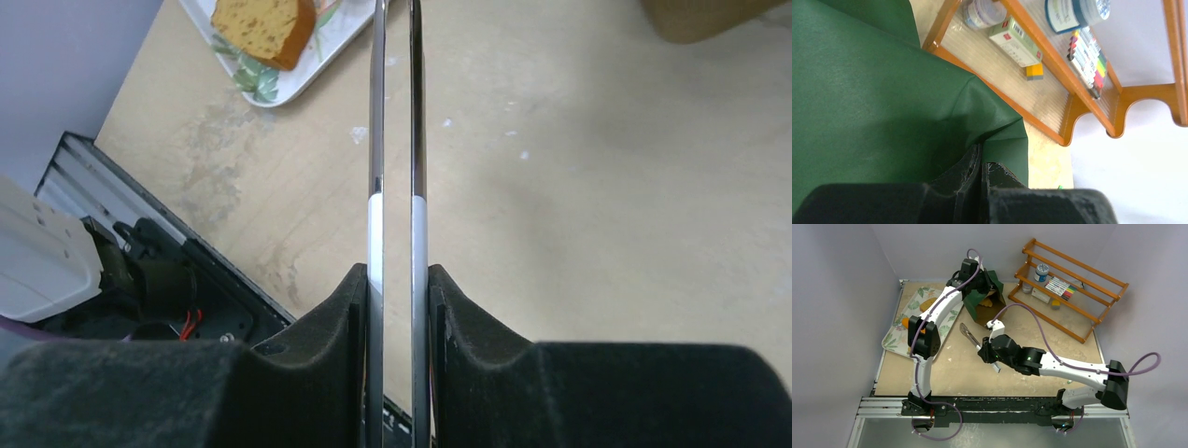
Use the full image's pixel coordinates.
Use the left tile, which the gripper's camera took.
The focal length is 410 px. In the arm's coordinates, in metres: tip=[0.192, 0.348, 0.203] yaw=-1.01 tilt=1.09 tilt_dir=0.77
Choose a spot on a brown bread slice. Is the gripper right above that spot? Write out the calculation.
Brown bread slice: pixel (261, 23)
Spot straight below the gripper: (492, 282)
Gap right in the image ≈ -0.204 m
Gap up in the image ≈ 0.253 m
Image right, in the arm's axes = (cos(yaw), sin(yaw)) = (cos(-1.01), sin(-1.01)) = (0.532, -0.847)
Image up, in the arm's axes = (-sin(yaw), cos(yaw)) = (0.847, 0.532)
Move = gap right × image right + gap up × image up = -0.204 × (0.532, -0.847) + 0.253 × (0.847, 0.532) = (0.106, 0.307) m
New position = tip + move = (0.192, 0.348) + (0.106, 0.307) = (0.298, 0.655) m
Distance to move = √(0.106² + 0.307²) = 0.325 m
Lined up (within 0.02 m)? 0.325 ≥ 0.02, so no
